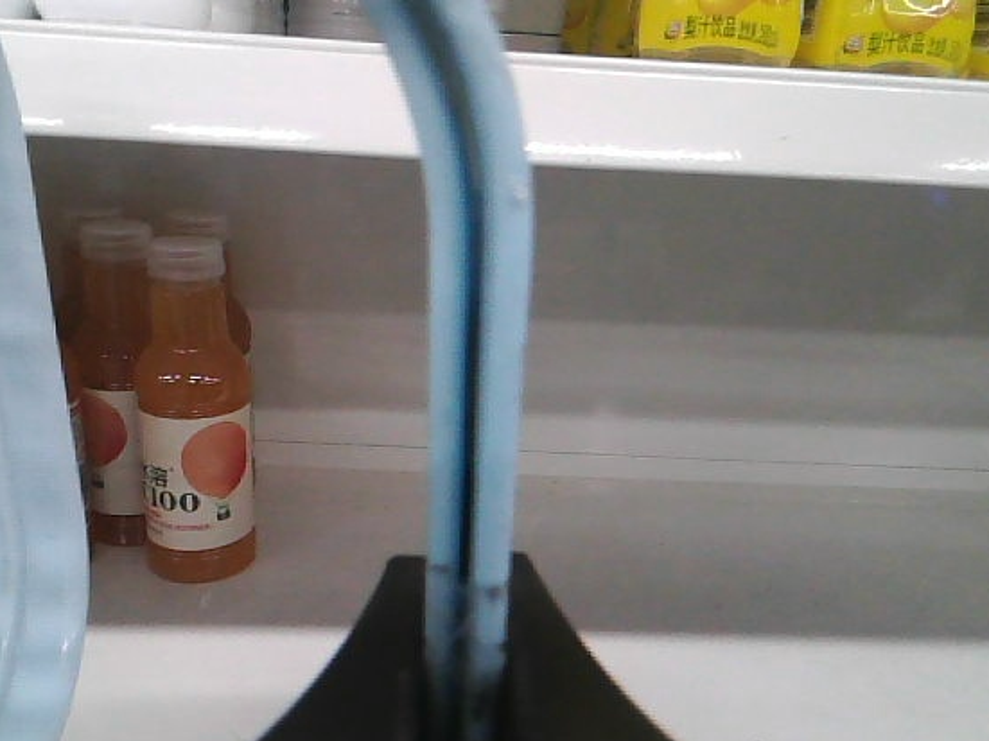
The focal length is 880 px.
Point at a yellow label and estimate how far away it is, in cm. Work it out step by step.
Position in the image: (758, 31)
Endpoints: (636, 32), (799, 32)
Span in pixels = 799 - 636 = 163 px
Actual span ≈ 6.2 cm
Distance = focal length × actual span / span in pixels = 880 × 6.2 / 163 = 33.5 cm
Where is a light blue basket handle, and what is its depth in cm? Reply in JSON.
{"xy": [446, 49], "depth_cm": 8.0}
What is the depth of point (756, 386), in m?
0.67
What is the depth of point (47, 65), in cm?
23.7
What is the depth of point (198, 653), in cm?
44.9
